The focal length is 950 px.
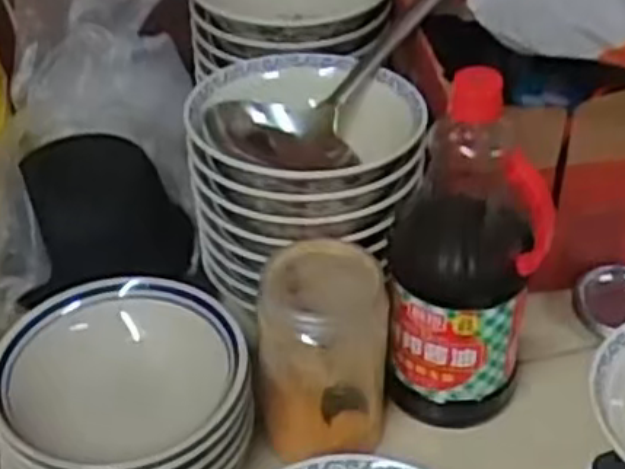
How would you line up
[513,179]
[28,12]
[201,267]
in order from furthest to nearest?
[28,12] > [201,267] > [513,179]

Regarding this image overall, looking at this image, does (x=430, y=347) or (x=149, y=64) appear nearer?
(x=430, y=347)

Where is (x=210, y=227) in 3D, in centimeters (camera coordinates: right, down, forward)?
(-8.3, -0.5, 76.4)

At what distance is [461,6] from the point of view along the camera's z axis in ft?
2.817

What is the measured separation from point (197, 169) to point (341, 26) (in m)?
0.196

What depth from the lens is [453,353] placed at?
2.311ft

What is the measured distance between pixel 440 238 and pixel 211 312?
17.7cm

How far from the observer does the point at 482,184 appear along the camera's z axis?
64.7 cm

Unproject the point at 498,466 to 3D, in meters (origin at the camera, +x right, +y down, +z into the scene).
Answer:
(0.142, 0.178, 0.728)

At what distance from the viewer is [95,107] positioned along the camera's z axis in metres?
0.838

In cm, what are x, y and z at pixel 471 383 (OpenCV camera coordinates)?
(12.1, 11.4, 72.4)

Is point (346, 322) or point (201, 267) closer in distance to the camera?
point (346, 322)

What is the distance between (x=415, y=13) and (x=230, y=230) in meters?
0.255

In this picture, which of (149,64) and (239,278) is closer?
(239,278)

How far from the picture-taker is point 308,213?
70.4 centimetres

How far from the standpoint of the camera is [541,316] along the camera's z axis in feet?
2.761

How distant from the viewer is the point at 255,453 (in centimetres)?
77.6

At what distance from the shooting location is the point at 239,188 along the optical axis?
2.312 feet

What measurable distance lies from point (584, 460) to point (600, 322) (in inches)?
5.66

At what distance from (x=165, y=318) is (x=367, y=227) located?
167 millimetres

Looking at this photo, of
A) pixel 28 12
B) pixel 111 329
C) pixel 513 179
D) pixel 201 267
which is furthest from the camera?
pixel 28 12

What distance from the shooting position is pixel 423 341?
71.0cm

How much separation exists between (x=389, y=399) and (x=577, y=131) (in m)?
0.267
